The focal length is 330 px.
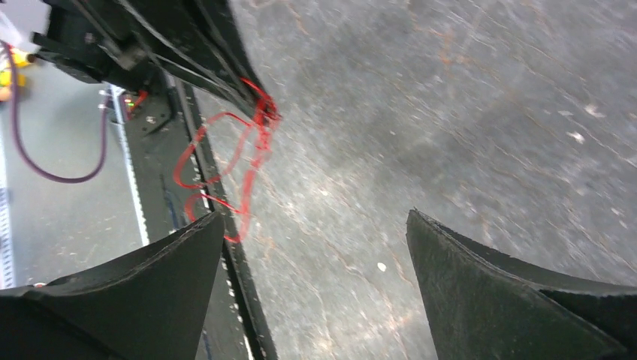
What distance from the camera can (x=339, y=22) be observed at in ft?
1.25

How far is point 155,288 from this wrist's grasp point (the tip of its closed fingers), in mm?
76

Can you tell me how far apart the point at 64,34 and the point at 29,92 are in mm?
417

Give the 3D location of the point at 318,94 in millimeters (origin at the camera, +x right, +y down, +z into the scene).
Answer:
(1, -101, 380)

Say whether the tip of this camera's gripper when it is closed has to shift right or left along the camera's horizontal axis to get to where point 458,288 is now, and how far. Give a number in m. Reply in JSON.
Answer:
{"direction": "right", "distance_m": 0.044}

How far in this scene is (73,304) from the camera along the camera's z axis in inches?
2.29

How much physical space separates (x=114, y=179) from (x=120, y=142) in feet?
0.20

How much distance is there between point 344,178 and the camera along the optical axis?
0.35 metres

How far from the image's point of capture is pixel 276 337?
361 mm

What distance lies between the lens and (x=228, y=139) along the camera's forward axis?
42.8 cm

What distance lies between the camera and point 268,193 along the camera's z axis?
0.39 m

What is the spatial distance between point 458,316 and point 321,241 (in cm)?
26.1

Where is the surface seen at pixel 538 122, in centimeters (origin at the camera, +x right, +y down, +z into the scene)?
(19.5, -5.1, 28.2)

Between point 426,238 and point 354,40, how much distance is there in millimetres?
305

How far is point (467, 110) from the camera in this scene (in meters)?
0.31

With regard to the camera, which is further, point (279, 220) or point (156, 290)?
point (279, 220)

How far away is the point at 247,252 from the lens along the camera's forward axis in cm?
39.2

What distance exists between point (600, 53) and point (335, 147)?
9.69 inches

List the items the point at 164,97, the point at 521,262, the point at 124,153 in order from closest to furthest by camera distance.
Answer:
the point at 521,262 < the point at 164,97 < the point at 124,153

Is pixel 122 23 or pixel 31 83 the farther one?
pixel 31 83

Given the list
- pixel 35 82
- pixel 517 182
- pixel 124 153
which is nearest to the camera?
pixel 517 182

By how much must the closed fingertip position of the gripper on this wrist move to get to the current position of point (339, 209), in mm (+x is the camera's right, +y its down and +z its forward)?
(26, 14, 200)

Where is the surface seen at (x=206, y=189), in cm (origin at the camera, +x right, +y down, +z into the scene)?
(-14.7, 1.2, 43.4)

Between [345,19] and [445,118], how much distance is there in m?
0.17

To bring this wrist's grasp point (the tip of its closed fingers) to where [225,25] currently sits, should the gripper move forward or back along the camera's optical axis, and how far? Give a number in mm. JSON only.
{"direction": "forward", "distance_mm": 26}

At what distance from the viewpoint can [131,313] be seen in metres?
0.08

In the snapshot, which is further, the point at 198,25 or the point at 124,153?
the point at 124,153
